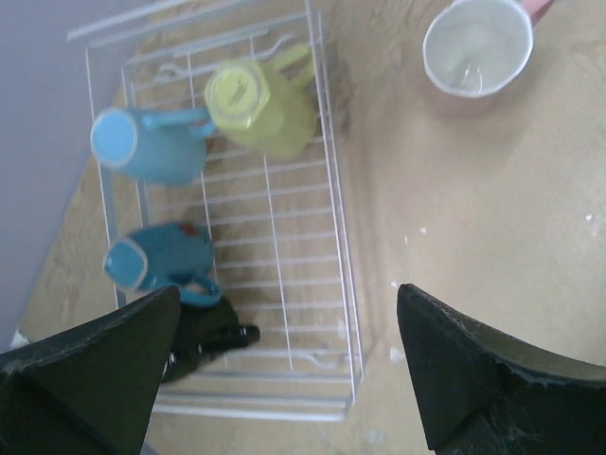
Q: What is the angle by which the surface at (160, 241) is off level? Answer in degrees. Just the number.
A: 77
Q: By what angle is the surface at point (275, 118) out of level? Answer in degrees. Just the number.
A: 75
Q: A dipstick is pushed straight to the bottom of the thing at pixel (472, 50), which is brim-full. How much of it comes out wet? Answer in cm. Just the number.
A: 11.3
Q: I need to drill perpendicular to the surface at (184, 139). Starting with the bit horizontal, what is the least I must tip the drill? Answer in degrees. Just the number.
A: 3
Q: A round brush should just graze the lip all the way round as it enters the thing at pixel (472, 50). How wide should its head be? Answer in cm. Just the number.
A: 7.5
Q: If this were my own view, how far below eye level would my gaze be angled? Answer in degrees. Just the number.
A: 73
